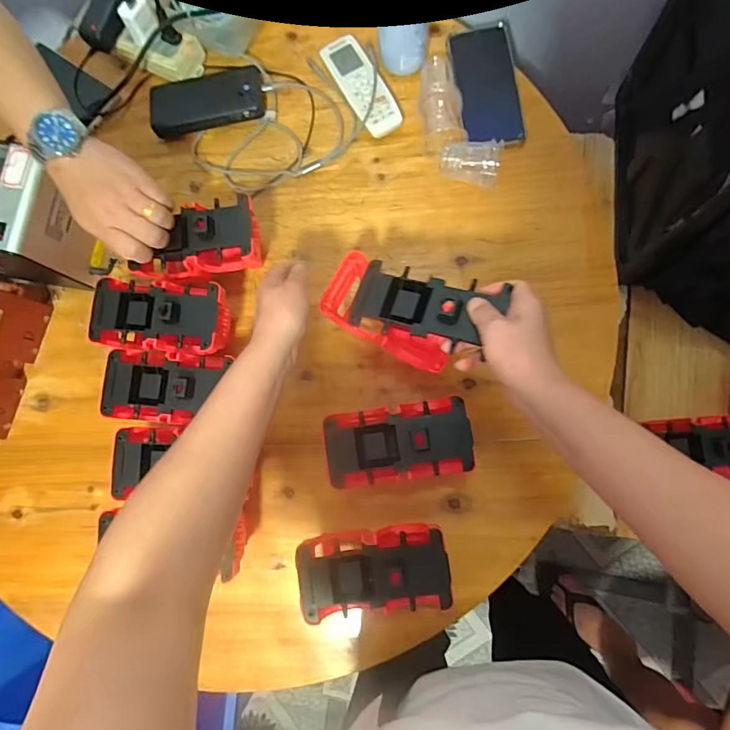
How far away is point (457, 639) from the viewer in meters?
1.201

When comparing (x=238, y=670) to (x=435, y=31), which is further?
(x=435, y=31)

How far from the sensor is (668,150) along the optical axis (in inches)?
23.42

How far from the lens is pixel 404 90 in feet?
2.032

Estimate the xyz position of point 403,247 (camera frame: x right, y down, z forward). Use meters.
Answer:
(0.050, -0.153, 0.592)

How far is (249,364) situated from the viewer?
374mm

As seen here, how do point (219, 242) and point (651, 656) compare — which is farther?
point (651, 656)

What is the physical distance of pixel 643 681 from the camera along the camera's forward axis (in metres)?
0.915

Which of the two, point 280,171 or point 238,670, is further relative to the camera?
point 280,171

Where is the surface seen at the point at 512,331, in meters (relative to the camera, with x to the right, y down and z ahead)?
(0.117, -0.026, 0.360)

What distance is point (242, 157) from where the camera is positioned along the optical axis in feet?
2.084

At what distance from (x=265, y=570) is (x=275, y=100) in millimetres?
626

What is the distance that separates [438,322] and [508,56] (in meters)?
0.414

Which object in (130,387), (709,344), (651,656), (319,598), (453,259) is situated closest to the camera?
(319,598)

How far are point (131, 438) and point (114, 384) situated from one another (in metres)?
0.065

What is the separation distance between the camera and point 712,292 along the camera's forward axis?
63.8cm

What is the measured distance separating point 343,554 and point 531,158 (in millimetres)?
531

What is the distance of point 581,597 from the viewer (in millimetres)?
1168

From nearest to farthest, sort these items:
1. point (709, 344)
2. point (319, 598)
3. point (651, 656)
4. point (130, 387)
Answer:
point (319, 598) → point (130, 387) → point (709, 344) → point (651, 656)

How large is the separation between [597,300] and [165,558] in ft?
1.750

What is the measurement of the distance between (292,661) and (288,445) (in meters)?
0.254

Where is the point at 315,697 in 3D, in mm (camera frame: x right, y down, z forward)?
(-134, 903, 1239)

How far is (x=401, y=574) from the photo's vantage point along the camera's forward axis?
1.484ft
